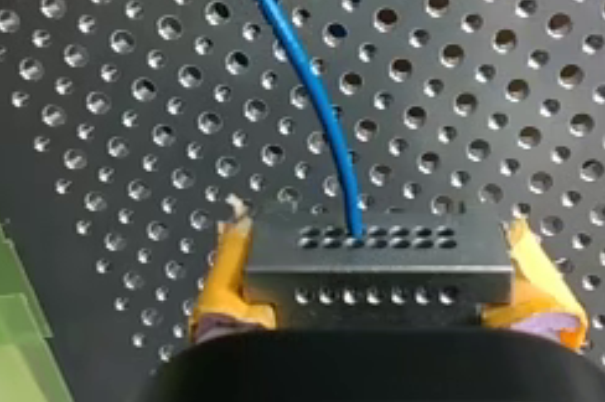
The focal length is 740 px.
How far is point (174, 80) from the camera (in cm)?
29.2
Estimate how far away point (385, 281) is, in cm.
11.2
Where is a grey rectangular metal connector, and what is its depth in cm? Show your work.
Position in the image: (415, 274)
Endpoints: (247, 268), (512, 273)
Apparent span = √((512 − 247)² + (273 − 268)²) = 265 px
Physical span ≈ 4.0 cm
Distance = focal length × physical span ÷ apparent span = 740 × 4.0 ÷ 265 = 11.2 cm
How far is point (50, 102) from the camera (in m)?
0.30
